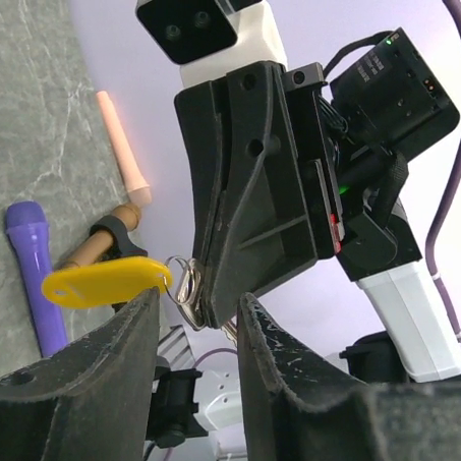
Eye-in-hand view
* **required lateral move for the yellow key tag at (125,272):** Left.
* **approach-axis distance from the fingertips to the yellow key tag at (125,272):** 0.019 m.
